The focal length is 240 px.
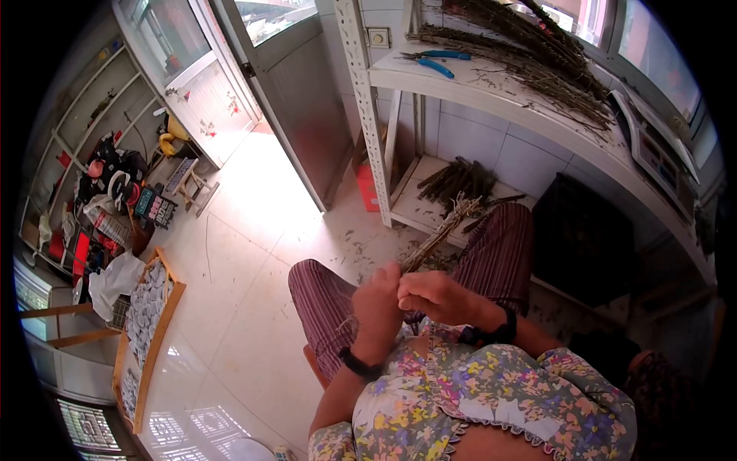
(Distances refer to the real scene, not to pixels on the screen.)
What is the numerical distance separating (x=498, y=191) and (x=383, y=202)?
1.934 ft

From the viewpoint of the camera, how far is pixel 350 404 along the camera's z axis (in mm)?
295

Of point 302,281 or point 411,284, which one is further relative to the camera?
point 302,281

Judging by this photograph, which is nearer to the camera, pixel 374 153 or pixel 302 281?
pixel 302 281

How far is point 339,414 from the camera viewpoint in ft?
0.941

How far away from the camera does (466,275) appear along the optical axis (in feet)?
1.683

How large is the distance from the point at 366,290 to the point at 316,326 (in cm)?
24.8

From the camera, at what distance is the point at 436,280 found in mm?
297

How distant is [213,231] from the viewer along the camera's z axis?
1409 mm

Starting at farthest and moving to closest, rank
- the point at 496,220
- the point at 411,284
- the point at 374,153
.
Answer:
the point at 374,153 > the point at 496,220 > the point at 411,284

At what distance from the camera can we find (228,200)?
152.9cm

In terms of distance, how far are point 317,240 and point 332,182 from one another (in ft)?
1.122

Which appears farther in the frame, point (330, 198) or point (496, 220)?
point (330, 198)

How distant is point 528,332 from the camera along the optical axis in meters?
0.292

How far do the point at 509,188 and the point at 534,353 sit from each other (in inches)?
39.56

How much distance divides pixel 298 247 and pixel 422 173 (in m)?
0.758

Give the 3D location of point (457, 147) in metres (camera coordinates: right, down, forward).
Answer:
(0.408, -0.476, 1.044)

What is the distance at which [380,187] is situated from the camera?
90.6 cm

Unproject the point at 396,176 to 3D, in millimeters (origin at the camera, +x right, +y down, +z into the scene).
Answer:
(117, -351, 1197)

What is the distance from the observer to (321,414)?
0.977 ft

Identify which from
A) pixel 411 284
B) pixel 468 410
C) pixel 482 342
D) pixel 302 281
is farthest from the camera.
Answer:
pixel 302 281

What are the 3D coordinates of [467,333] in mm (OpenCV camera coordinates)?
(149, 144, 340)

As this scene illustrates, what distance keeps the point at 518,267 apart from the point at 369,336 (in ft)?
1.133
